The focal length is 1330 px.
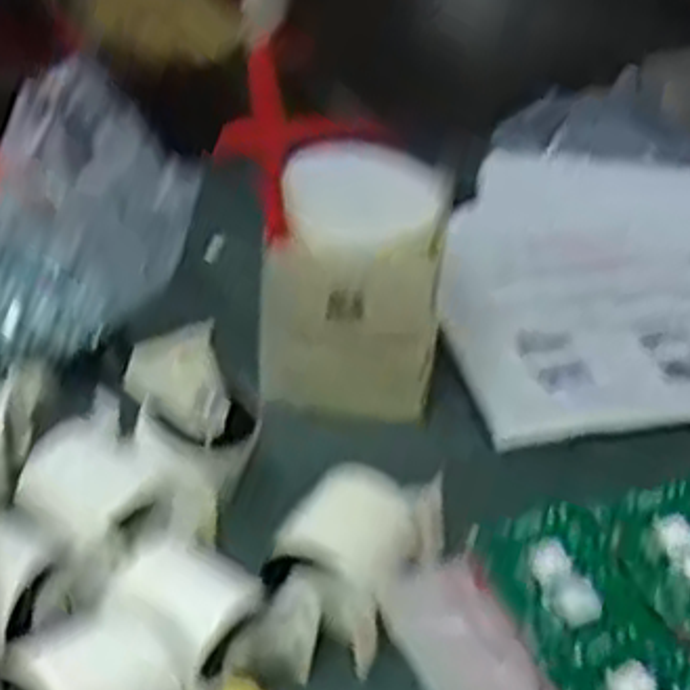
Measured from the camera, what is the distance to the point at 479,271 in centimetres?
105.8

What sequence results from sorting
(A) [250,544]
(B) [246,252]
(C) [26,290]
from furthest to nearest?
(B) [246,252] > (C) [26,290] > (A) [250,544]

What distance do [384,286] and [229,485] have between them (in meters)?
0.160

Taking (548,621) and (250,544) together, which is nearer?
(548,621)

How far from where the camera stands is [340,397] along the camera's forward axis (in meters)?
0.843

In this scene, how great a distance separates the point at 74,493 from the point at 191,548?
0.068 m

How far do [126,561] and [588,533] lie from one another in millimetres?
234

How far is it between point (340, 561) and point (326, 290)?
200mm

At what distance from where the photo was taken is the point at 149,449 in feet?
2.324

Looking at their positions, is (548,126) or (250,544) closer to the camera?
(250,544)

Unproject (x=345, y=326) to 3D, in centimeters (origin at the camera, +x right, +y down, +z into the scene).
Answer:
(0.0, -1.1, 81.1)

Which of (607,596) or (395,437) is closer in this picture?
(607,596)

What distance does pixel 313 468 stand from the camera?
2.696 feet

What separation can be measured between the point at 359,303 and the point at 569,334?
19.6 cm

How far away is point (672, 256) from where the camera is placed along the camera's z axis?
1.030 meters

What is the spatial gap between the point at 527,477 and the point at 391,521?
0.199 m

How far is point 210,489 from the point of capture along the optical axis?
0.683m

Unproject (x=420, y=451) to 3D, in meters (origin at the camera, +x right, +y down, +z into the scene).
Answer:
(0.048, 0.068, 0.847)

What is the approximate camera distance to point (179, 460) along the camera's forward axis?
2.291ft

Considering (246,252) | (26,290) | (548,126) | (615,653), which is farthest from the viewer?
(548,126)

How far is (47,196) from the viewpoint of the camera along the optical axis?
835 millimetres

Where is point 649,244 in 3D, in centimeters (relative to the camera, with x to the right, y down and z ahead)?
(23.5, -7.7, 103.6)

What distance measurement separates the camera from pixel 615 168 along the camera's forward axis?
41.86 inches
